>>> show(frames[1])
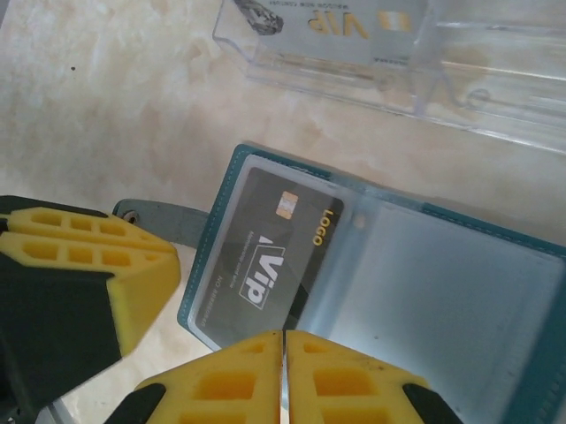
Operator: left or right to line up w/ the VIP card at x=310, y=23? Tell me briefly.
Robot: Right, judging by the image.
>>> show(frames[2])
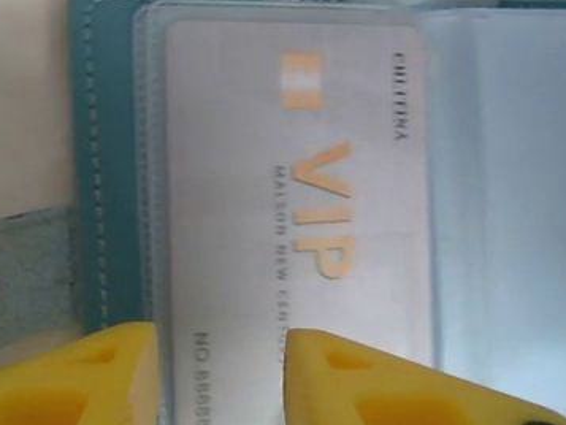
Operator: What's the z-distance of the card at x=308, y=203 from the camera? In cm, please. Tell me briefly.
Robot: Roughly 12 centimetres from the viewpoint.
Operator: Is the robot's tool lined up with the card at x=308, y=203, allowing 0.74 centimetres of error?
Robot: No.
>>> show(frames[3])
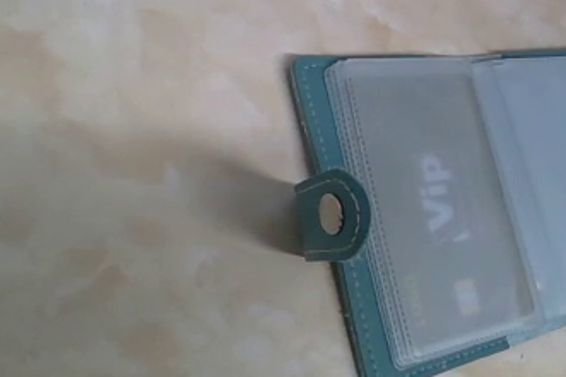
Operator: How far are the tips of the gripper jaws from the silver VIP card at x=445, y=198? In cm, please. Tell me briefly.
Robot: The silver VIP card at x=445, y=198 is 13 centimetres away.
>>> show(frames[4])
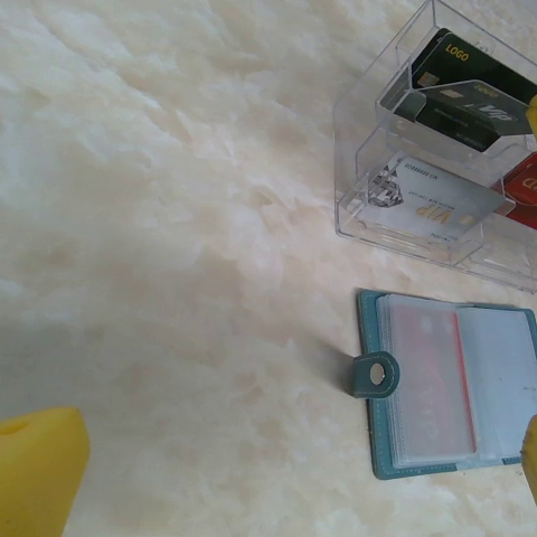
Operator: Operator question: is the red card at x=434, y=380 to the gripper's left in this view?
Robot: No.
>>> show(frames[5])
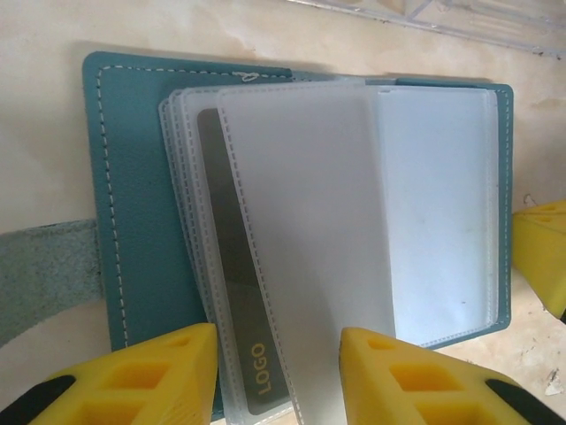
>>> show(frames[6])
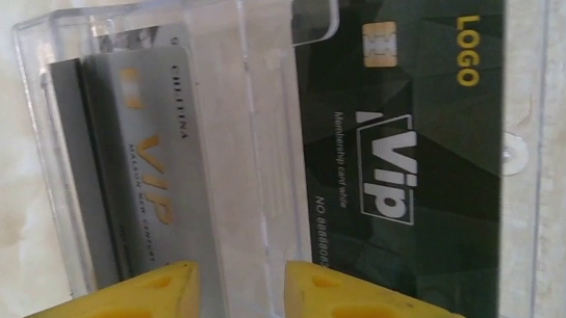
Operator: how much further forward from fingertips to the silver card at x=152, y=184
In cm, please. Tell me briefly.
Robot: 2 centimetres or so.
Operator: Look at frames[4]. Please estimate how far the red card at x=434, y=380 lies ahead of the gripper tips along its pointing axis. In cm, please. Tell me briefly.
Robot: Around 14 centimetres to go.
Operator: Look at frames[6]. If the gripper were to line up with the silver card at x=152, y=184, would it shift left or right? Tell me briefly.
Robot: Left for the silver card at x=152, y=184.
